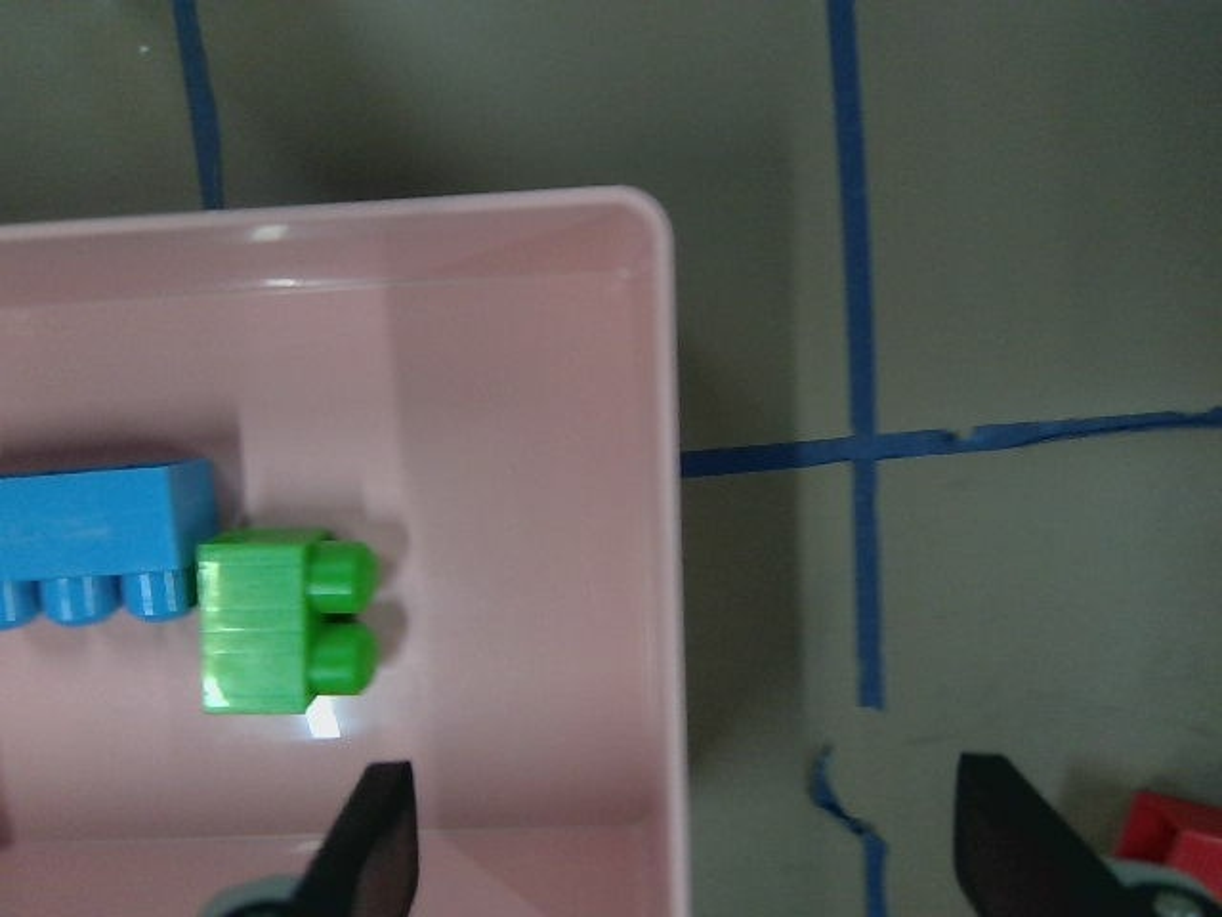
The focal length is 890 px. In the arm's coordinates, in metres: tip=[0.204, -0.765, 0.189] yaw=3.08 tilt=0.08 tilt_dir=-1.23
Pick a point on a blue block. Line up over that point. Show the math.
Blue block: at (100, 539)
Where the gripper would land: (668, 652)
Error right in the image ≈ -0.200 m
Error up in the image ≈ 0.026 m
Image right, in the arm's axes = (cos(yaw), sin(yaw)) = (cos(3.08), sin(3.08)) = (-0.998, 0.062)
Image up, in the arm's axes = (-sin(yaw), cos(yaw)) = (-0.062, -0.998)
Move = error right · image right + error up · image up = -0.200 · (-0.998, 0.062) + 0.026 · (-0.062, -0.998) = (0.198, -0.038) m
Target = tip + move = (0.204, -0.765) + (0.198, -0.038) = (0.402, -0.803) m
Distance to move = √(0.198² + (-0.038)²) = 0.202 m
Lined up already (within 0.02 m)? 0.202 ≥ 0.02, so no
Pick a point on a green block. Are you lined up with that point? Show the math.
Green block: at (281, 591)
Where the gripper would land: (668, 652)
Error right in the image ≈ -0.136 m
Error up in the image ≈ 0.007 m
Image right, in the arm's axes = (cos(yaw), sin(yaw)) = (cos(3.08), sin(3.08)) = (-0.998, 0.062)
Image up, in the arm's axes = (-sin(yaw), cos(yaw)) = (-0.062, -0.998)
Move = error right · image right + error up · image up = -0.136 · (-0.998, 0.062) + 0.007 · (-0.062, -0.998) = (0.135, -0.015) m
Target = tip + move = (0.204, -0.765) + (0.135, -0.015) = (0.339, -0.780) m
Distance to move = √(0.135² + (-0.015)²) = 0.136 m
Lined up (within 0.02 m)? 0.136 ≥ 0.02, so no
